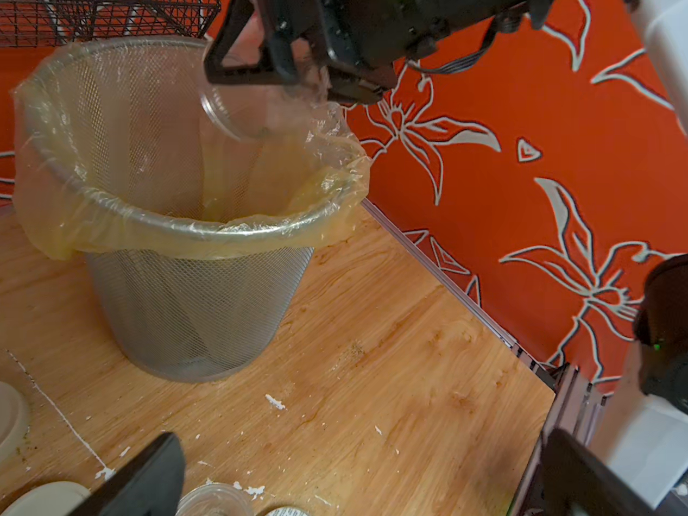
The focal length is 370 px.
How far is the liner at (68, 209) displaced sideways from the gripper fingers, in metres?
Should be 0.185 metres left.
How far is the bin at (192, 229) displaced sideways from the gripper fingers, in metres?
Should be 0.109 metres left.
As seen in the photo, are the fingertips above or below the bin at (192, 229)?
In the photo, the fingertips are below the bin at (192, 229).
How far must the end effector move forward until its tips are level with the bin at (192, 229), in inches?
Approx. 6.1 inches.
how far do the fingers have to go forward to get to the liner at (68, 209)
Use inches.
Approximately 6.0 inches.
